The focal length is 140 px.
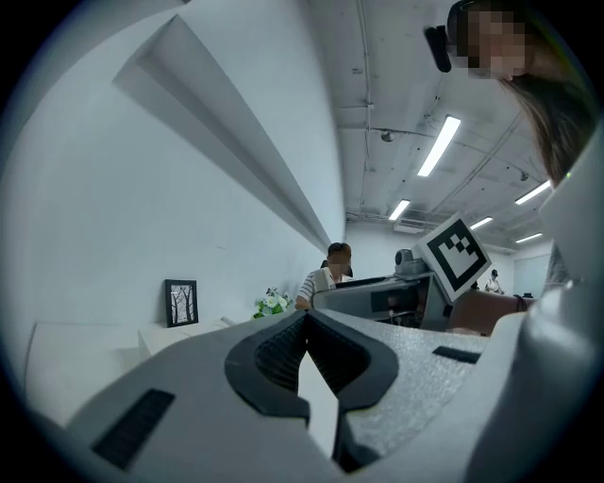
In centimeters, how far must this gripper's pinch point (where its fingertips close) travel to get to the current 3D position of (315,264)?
209.4

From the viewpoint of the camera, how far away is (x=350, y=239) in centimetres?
449.6

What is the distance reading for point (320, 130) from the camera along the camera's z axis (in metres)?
1.087

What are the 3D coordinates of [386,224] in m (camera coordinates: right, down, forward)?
(2.811, -0.540, 4.376)

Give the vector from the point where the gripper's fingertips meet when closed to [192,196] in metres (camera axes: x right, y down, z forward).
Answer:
(-0.379, -0.199, 0.288)

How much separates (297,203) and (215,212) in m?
0.678

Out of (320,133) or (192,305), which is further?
(320,133)

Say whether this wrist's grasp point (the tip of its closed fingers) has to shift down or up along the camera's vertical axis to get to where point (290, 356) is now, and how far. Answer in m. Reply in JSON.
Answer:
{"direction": "down", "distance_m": 0.017}

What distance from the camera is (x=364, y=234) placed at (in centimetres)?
443.7

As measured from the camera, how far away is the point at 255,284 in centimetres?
79.1

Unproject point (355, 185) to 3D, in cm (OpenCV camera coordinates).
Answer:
(128.9, -134.4, 325.5)

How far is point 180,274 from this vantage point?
0.384 metres

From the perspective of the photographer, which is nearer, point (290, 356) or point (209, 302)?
point (290, 356)

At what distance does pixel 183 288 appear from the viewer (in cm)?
37.9

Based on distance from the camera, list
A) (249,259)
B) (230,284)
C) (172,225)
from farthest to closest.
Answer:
(249,259) → (230,284) → (172,225)

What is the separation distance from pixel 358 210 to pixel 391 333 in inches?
192.69

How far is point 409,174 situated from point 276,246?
3.253 meters

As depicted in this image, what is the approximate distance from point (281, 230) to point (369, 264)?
384.6 centimetres

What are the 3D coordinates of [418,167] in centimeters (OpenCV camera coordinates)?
(233.6, -146.9, 222.6)

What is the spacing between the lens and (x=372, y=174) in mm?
2855

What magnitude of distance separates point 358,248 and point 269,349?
463.5 centimetres

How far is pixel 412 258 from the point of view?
15.4cm

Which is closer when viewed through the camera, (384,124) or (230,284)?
(230,284)

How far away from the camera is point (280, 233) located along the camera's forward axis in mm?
1026

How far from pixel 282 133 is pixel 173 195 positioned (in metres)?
0.512

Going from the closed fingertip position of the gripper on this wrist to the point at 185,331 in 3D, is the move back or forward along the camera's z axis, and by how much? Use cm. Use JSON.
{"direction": "forward", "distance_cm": 13.0}

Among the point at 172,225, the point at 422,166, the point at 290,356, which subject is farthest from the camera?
the point at 422,166
